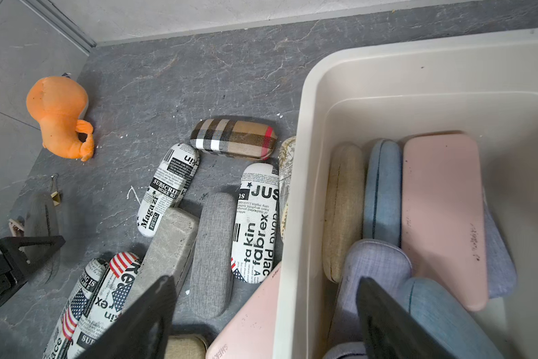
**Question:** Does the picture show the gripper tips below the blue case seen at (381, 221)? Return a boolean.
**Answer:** true

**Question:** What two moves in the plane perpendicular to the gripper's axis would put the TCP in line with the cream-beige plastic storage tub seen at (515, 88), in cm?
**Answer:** right by 20.8 centimeters; up by 4.9 centimeters

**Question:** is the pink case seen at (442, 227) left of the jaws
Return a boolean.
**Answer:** false

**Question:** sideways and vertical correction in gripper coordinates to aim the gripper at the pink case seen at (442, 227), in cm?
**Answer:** right by 17.6 centimeters; down by 7.7 centimeters

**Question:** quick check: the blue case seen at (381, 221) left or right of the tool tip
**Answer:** right

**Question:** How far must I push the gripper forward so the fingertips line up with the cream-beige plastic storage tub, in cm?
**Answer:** 13.7 centimeters

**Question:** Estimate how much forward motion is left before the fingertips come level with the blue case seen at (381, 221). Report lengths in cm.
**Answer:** 13.3 centimeters

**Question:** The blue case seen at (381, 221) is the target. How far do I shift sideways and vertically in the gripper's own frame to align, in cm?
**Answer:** right by 12.3 centimeters; down by 8.5 centimeters

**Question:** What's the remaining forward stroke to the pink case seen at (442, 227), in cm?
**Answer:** 11.7 centimeters

